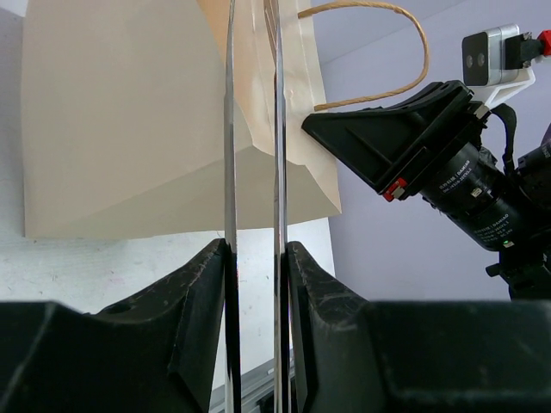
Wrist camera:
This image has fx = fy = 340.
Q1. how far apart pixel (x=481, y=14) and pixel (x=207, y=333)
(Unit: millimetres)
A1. Approx. 918 mm.

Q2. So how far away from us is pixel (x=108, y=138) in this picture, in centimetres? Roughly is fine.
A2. Approx. 25 cm.

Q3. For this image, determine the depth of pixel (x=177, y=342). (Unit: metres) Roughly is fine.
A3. Approx. 0.06 m.

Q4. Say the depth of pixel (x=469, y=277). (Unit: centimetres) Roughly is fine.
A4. Approx. 75 cm.

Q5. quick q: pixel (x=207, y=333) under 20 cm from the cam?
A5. Yes.

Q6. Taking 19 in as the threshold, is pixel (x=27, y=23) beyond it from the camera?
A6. No.

